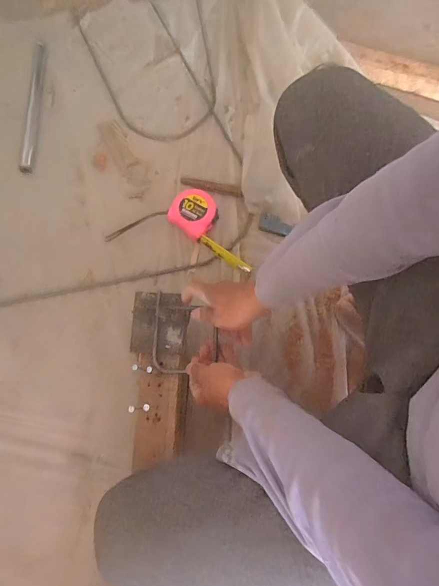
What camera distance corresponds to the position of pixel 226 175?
0.706 metres

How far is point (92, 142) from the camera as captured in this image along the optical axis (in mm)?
750

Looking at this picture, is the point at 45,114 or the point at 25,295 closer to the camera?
the point at 25,295

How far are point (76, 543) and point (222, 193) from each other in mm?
637

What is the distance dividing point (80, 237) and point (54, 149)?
8.79 inches

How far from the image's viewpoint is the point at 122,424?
0.586 metres

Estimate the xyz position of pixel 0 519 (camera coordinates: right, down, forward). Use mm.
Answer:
(-329, 340, 533)

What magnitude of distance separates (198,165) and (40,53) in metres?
0.450

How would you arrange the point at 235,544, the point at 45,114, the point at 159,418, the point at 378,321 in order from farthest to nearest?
1. the point at 45,114
2. the point at 159,418
3. the point at 378,321
4. the point at 235,544

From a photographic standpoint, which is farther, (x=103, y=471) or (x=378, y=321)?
(x=103, y=471)

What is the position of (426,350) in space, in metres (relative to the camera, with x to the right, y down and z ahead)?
(0.200, 0.056, 0.343)

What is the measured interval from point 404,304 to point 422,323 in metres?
0.028

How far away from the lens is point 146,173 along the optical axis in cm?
73.4

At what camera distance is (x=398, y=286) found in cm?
37.8

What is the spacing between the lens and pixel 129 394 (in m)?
0.607

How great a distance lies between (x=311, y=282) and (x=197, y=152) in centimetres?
48.5

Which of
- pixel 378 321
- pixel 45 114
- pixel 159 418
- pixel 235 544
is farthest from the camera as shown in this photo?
pixel 45 114

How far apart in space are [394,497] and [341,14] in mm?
1144

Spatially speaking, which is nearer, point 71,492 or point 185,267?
point 71,492

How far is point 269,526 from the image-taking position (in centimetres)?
31.9

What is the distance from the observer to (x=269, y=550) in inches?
12.16

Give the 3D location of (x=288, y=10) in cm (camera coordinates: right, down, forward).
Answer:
(14.2, -58.3, 73.3)

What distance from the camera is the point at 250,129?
2.412ft
